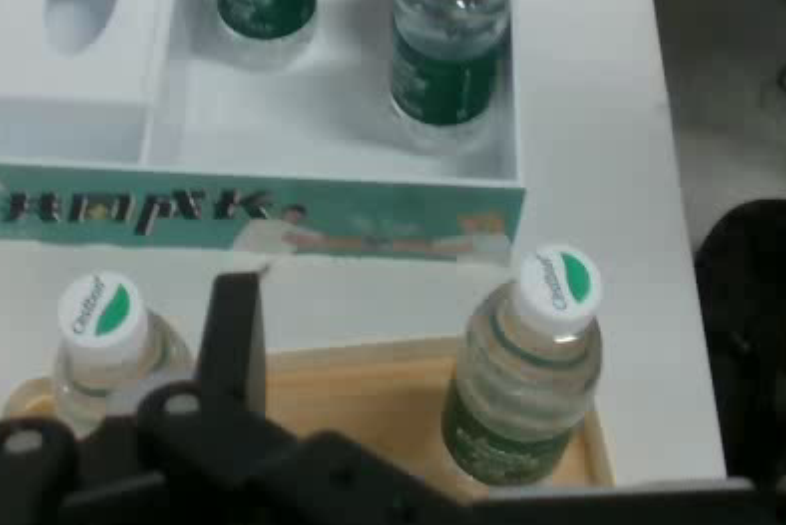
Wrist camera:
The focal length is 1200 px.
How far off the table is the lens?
58.4 cm
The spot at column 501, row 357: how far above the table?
15.0 cm
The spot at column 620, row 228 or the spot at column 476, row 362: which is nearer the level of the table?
the spot at column 620, row 228
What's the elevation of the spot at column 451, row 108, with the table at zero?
5.3 cm
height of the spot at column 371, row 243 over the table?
2.0 cm
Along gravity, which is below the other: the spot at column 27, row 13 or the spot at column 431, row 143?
the spot at column 431, row 143
